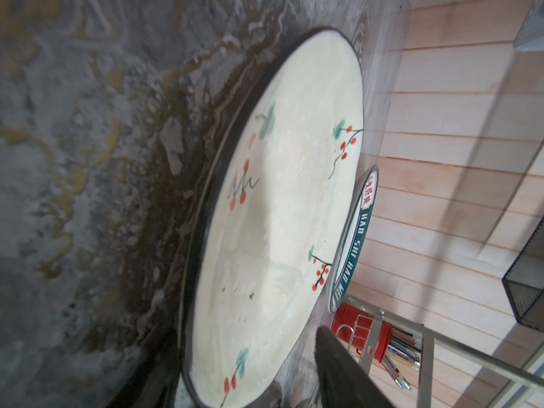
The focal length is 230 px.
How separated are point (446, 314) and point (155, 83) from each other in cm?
77.1

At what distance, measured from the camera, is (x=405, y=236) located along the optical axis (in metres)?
0.586

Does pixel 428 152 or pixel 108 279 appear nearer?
pixel 108 279

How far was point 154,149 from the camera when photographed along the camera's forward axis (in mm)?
65

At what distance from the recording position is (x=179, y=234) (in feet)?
0.266

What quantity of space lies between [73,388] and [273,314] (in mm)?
118

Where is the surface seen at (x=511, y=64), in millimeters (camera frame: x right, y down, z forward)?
(374, -206, 416)

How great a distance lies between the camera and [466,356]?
13.55 inches

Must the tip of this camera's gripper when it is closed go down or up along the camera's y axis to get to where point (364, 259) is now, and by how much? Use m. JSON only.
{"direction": "down", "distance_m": 0.090}

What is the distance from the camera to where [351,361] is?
7.5cm

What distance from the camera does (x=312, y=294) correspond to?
0.215m

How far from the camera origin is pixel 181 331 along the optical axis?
8.1cm

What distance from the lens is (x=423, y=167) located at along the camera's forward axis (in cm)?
51.7

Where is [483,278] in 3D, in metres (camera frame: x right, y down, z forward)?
(0.451, 0.151, 0.546)

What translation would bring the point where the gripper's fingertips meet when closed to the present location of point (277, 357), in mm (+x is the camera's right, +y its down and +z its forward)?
(15, 52, 75)

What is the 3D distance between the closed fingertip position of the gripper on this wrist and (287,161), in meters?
0.083

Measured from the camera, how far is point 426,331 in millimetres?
366

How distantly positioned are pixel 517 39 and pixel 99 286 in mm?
589

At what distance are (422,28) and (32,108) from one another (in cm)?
57.0

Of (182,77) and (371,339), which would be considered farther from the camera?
(371,339)

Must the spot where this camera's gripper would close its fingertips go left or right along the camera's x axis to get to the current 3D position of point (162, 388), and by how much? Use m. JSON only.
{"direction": "left", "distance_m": 0.024}

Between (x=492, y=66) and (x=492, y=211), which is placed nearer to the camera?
(x=492, y=66)

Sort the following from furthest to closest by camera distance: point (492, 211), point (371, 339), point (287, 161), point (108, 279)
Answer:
point (492, 211)
point (371, 339)
point (287, 161)
point (108, 279)

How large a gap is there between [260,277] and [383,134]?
462 mm

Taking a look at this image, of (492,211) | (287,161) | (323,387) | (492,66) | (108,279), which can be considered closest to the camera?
(108,279)

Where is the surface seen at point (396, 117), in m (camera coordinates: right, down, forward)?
(0.250, -0.165, 0.506)

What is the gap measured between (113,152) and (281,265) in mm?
122
